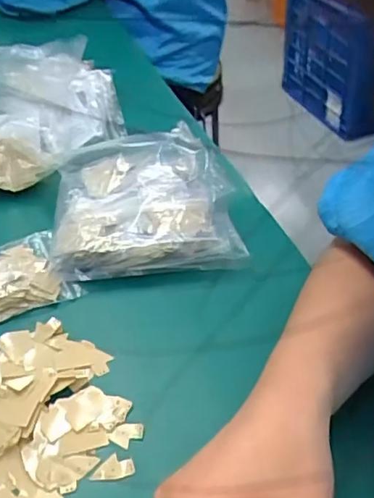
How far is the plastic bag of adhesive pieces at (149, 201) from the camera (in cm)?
48.2
